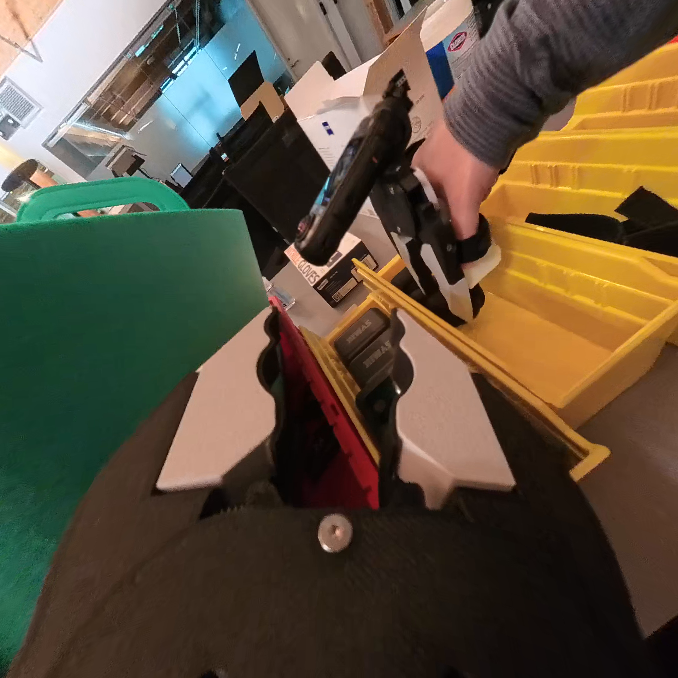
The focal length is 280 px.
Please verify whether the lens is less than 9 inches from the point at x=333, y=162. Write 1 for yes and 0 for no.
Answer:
0
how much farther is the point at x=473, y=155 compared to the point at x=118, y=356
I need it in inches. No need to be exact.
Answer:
3
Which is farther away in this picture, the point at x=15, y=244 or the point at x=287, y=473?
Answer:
point at x=287, y=473
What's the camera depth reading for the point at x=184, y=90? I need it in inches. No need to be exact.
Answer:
181
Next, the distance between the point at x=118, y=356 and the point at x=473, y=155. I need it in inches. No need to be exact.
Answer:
9
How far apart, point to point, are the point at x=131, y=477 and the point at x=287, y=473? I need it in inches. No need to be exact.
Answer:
13
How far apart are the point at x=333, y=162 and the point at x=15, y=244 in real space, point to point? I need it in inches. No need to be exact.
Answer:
22
